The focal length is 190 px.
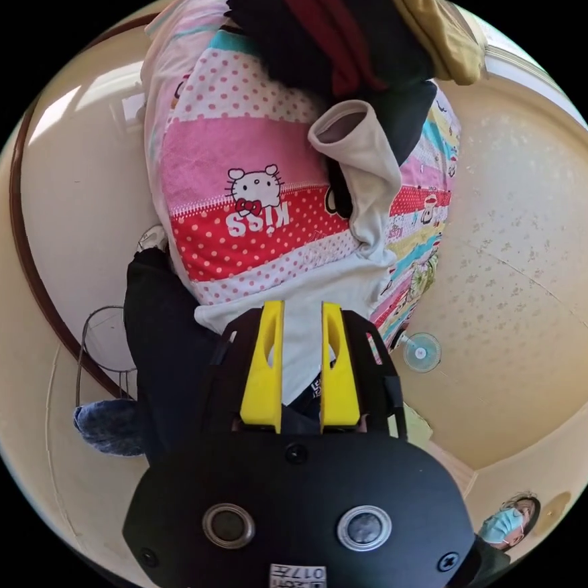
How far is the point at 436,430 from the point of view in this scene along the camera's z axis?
166.7cm

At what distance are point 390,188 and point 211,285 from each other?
378 mm

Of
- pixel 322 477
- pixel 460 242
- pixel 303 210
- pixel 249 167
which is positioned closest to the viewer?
pixel 322 477

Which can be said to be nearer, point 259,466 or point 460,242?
point 259,466

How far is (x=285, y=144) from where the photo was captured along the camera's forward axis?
0.789 ft

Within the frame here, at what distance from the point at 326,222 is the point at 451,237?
133.0 cm

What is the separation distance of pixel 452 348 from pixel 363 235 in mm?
1694

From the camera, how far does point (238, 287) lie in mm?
303

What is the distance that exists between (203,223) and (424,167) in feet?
2.753

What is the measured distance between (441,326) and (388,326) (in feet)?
2.457

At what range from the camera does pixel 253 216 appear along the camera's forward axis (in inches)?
10.44

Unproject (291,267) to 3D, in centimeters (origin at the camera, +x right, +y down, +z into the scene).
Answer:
(-0.4, -5.1, 35.8)

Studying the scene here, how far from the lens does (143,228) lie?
0.595 metres

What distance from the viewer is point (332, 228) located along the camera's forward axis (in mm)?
394

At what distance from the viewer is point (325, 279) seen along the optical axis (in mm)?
440

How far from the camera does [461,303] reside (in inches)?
45.86

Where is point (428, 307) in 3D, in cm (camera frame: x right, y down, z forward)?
(120.3, 10.3, 143.0)

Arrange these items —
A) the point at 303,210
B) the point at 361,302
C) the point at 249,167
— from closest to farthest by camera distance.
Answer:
the point at 249,167, the point at 303,210, the point at 361,302

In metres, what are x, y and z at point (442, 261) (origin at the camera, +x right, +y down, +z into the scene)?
(1.154, -0.279, 1.200)

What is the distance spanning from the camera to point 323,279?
0.432 meters

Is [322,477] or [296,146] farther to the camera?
[296,146]

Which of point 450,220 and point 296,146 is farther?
point 450,220
